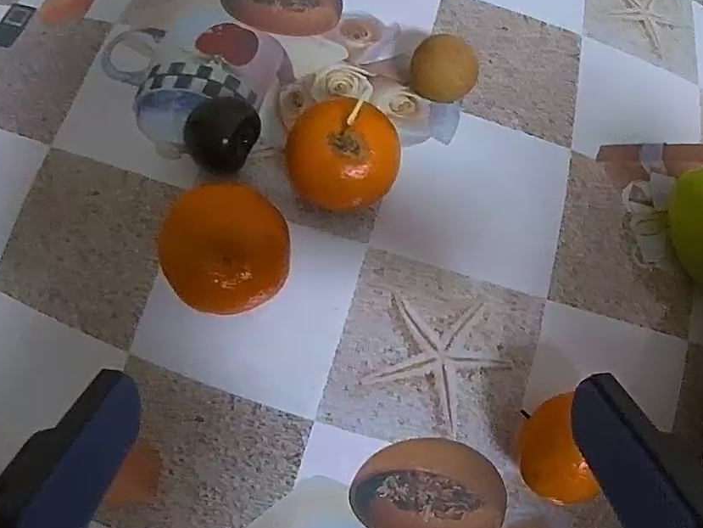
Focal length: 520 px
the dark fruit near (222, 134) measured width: 2.5 cm.
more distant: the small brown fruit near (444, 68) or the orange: The small brown fruit.
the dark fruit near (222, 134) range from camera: 16.9 cm.
